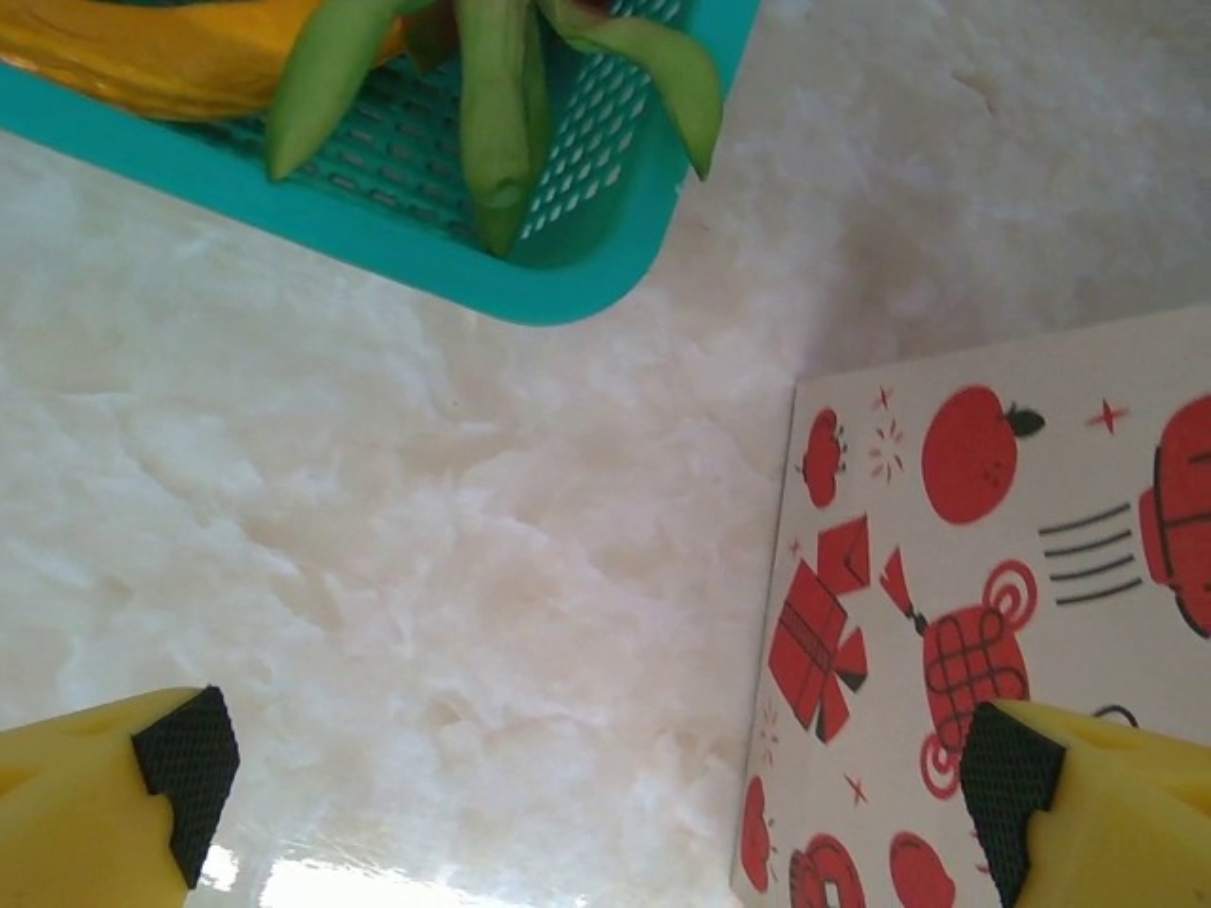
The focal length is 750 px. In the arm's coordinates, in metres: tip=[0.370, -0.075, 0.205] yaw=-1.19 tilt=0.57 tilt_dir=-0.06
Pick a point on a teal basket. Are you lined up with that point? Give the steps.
Teal basket: at (547, 286)
Spot straight below the gripper: (462, 578)
Gap right in the picture ≈ 0.010 m
Gap up in the picture ≈ 0.082 m
Picture right, in the arm's axes = (cos(yaw), sin(yaw)) = (cos(-1.19), sin(-1.19)) = (0.372, -0.928)
Picture up, in the arm's axes = (-sin(yaw), cos(yaw)) = (0.928, 0.372)
Move = gap right · picture right + gap up · picture up = 0.010 · (0.372, -0.928) + 0.082 · (0.928, 0.372) = (0.080, 0.021) m
Goal = tip + move = (0.370, -0.075) + (0.080, 0.021) = (0.450, -0.054) m
Length of the move = √(0.080² + 0.021²) = 0.083 m
Lined up (within 0.02 m)? 0.083 ≥ 0.02, so no
